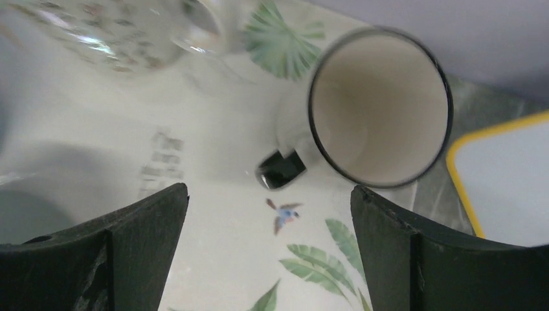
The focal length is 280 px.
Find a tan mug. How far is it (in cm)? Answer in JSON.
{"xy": [364, 120], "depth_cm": 24.8}
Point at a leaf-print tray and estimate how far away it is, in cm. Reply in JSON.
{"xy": [267, 257], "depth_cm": 23.6}
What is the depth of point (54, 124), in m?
0.207
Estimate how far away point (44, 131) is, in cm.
20.5
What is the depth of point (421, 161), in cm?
16.7
